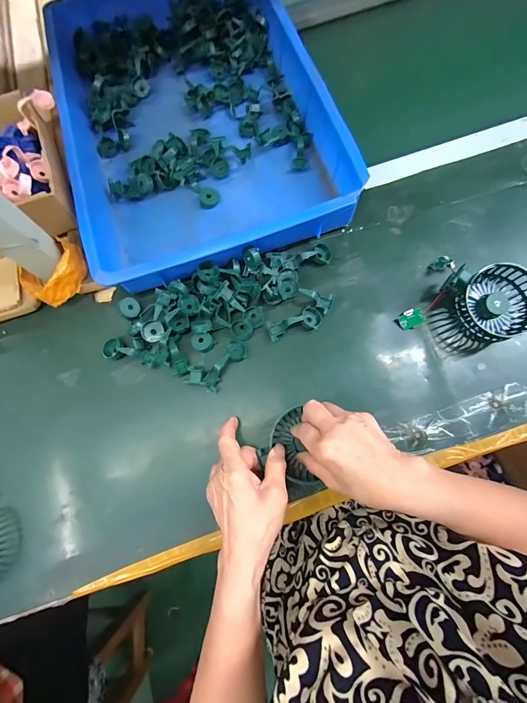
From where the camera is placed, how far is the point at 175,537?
389 millimetres

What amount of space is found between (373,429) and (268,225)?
305 mm

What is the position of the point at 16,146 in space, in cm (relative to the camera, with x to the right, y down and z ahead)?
(-34.6, -28.8, 44.5)

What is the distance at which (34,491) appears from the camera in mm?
412

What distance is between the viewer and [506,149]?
0.480m

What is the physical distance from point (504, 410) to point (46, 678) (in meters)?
0.915

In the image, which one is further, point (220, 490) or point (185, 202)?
point (185, 202)

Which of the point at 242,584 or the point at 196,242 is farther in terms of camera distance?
the point at 196,242

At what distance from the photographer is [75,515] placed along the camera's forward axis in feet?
1.310

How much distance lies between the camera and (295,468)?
391 millimetres

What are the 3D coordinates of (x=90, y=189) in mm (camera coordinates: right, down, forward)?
(-258, -242, 474)

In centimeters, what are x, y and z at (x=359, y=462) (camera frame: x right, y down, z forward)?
(9.2, 10.6, 30.5)

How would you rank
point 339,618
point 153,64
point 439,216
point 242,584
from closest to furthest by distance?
point 339,618
point 242,584
point 439,216
point 153,64

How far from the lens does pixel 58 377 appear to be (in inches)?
17.25

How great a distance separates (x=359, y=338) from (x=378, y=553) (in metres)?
0.246

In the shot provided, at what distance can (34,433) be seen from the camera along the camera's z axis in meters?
0.426

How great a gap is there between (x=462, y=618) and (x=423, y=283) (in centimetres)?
36.5

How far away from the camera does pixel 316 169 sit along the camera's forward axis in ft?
1.592

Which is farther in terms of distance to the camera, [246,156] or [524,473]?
[524,473]

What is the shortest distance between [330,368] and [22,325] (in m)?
0.446

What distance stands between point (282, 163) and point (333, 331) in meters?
0.282

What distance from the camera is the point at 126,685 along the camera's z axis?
0.857m

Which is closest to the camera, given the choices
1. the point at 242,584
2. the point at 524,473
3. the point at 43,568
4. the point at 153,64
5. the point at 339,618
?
the point at 339,618
